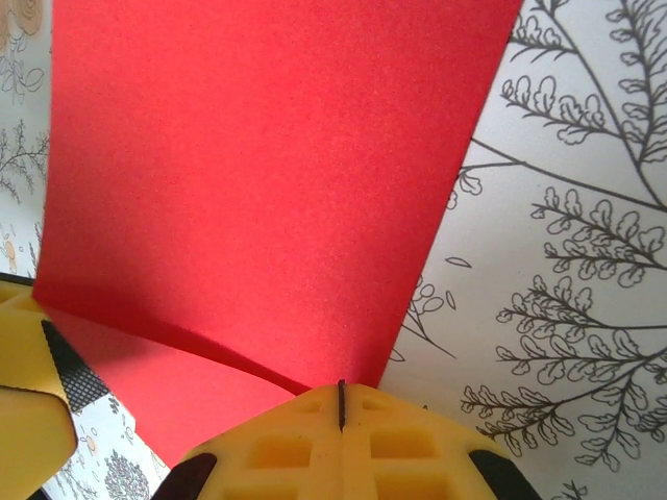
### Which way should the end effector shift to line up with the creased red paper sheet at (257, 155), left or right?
Left

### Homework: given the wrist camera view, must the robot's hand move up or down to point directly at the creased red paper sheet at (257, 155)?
Up

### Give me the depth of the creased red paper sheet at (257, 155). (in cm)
Around 9.8 centimeters

